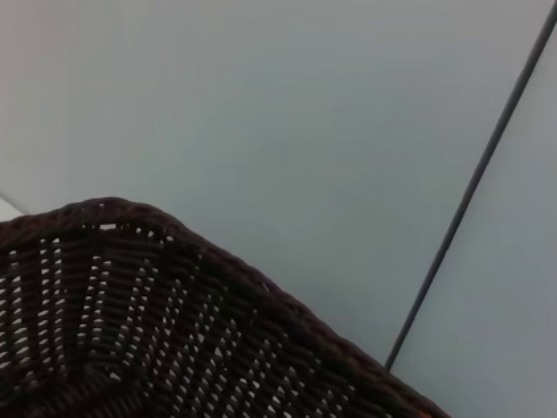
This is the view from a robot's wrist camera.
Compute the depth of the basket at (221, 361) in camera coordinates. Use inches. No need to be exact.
15in.

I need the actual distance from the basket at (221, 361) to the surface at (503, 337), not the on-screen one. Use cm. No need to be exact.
13cm.

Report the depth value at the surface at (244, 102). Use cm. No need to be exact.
41cm.

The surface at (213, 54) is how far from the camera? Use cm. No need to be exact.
41cm.

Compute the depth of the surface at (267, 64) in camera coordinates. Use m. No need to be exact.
0.40m.

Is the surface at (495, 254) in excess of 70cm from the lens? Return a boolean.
False

